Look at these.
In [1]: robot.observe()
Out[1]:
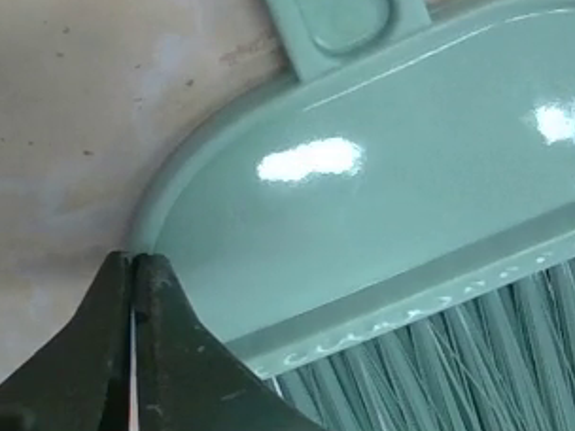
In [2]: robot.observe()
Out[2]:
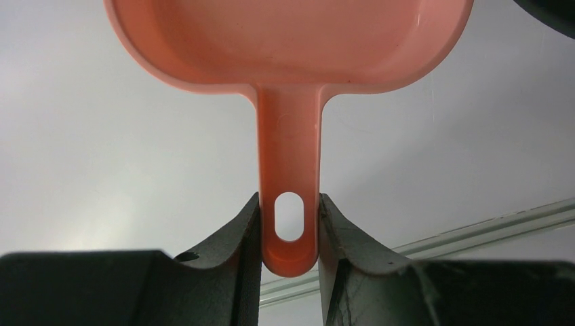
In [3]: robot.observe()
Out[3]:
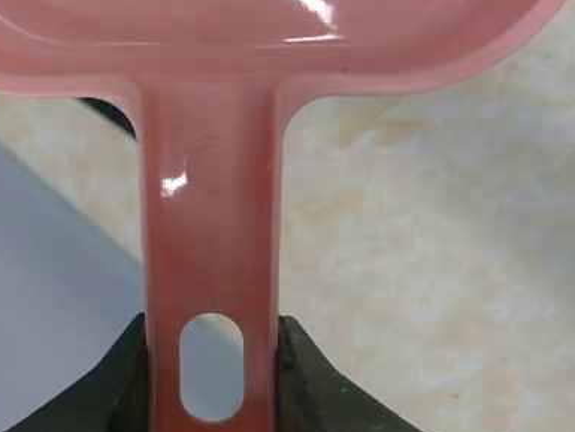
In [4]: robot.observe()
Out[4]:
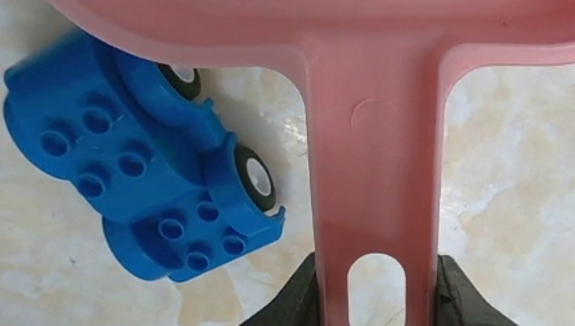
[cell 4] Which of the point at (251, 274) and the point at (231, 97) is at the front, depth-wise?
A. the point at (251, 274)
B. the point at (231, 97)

B

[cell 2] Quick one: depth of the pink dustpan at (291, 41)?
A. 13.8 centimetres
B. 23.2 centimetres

A

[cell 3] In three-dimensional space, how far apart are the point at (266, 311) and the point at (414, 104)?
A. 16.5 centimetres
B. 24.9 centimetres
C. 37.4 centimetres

B

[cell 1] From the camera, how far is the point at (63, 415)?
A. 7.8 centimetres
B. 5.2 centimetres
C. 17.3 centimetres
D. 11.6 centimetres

A

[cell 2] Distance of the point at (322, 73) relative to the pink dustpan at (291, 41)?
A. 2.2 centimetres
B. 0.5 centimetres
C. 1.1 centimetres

A

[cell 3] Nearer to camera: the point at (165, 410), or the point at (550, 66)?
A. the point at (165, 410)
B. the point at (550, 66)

A

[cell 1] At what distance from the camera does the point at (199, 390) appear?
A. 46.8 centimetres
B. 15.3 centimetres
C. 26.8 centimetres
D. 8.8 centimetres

D

